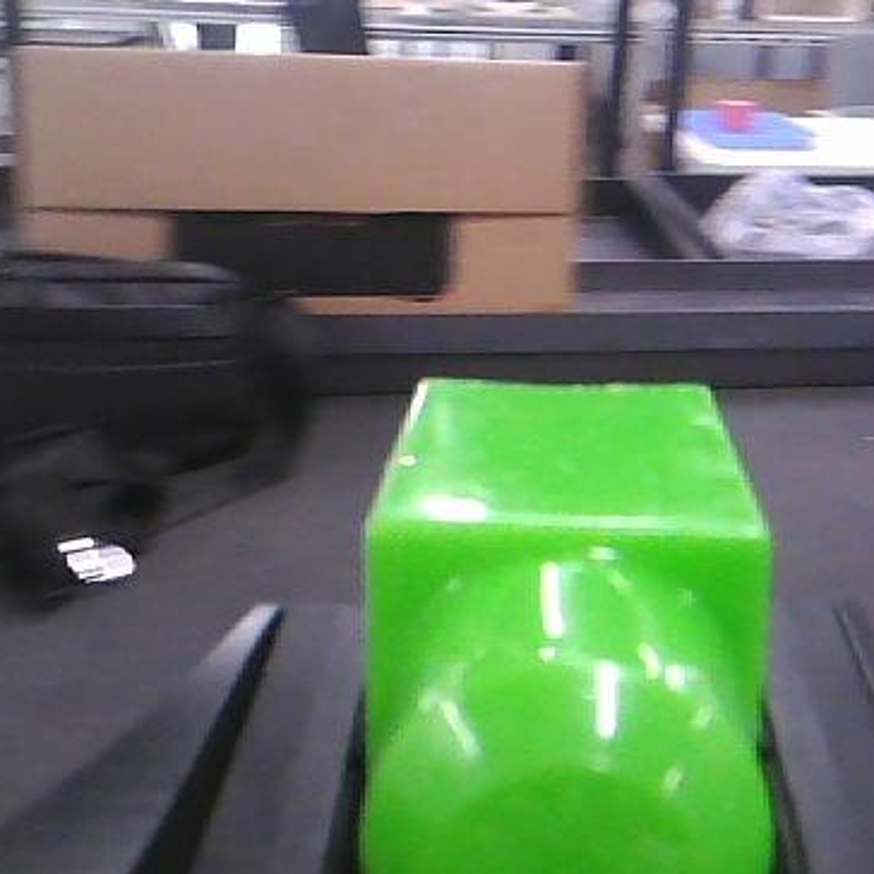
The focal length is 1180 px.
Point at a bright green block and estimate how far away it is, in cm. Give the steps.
Position in the image: (570, 539)
Edges: (368, 677), (762, 677)
Apparent size = 762 - 368 = 394 px
Actual size: about 3.1 cm
Distance from the camera = focal length * actual size / apparent size = 1180 * 3.1 / 394 = 9.3 cm
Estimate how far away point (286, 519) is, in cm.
82.6
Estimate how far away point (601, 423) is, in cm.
11.5
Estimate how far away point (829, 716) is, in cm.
9.7
